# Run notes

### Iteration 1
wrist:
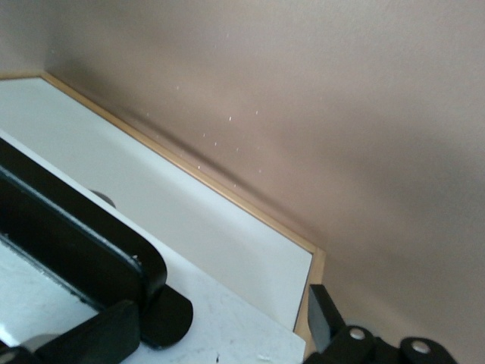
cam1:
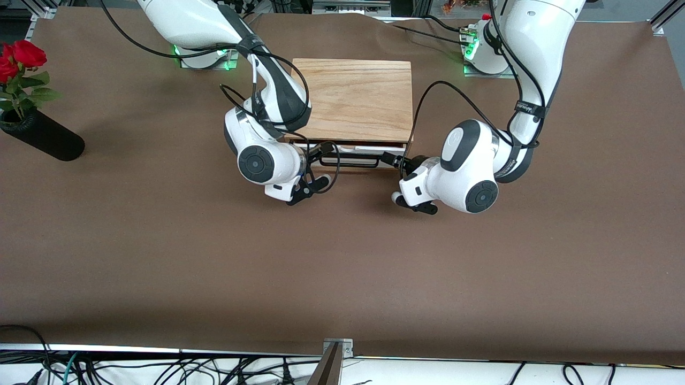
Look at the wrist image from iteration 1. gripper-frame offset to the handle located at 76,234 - 3 inches left / 2 inches up / 1 inch back

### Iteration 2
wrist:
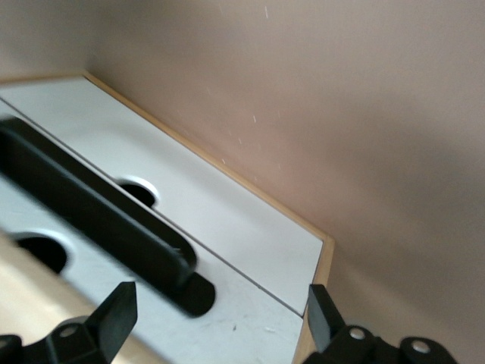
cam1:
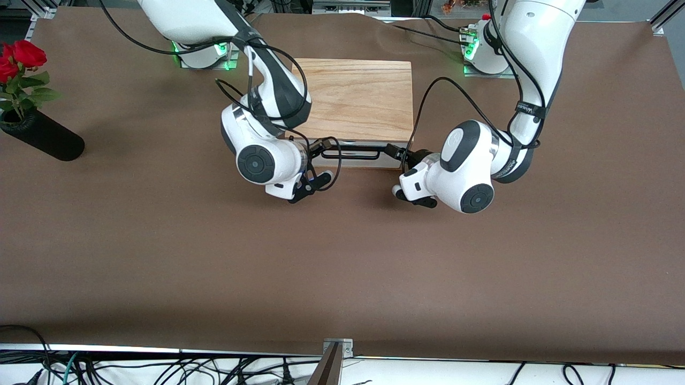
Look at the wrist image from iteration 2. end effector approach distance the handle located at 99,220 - 2 inches
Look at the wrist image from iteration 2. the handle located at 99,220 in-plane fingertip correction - 4 inches left / 1 inch up
